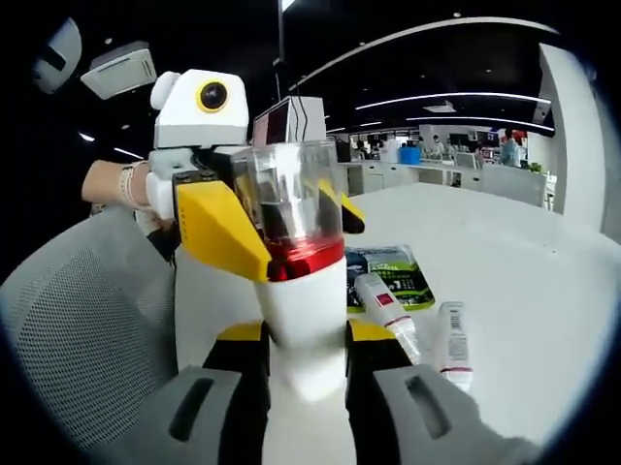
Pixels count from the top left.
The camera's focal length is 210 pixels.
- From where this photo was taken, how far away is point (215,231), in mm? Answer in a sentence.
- The range from the camera to point (215,231) is 61 mm.
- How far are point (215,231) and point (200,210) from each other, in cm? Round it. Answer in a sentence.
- Point (215,231) and point (200,210) sit about 1 cm from each other.
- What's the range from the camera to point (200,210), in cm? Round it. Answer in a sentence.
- The depth of point (200,210) is 6 cm.
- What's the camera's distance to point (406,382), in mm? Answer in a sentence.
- Along the camera's viewing axis, point (406,382) is 48 mm out.
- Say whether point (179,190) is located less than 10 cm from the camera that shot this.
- yep
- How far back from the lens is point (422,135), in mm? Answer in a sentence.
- The estimated depth of point (422,135) from the camera is 4351 mm.
